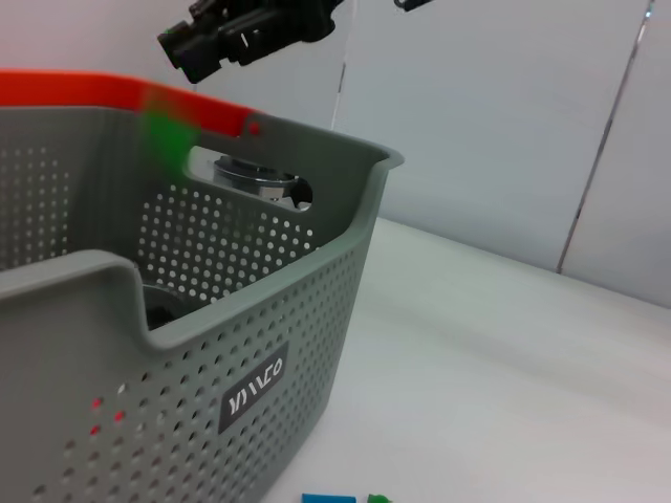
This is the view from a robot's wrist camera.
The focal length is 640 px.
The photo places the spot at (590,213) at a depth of 859mm.
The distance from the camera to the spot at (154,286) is 492mm.
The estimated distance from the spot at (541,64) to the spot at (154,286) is 607mm.
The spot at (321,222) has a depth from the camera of 455mm.
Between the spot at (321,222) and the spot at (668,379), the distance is 408mm.
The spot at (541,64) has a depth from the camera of 844mm.
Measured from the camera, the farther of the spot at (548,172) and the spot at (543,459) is the spot at (548,172).
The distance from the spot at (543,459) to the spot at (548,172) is 504mm.
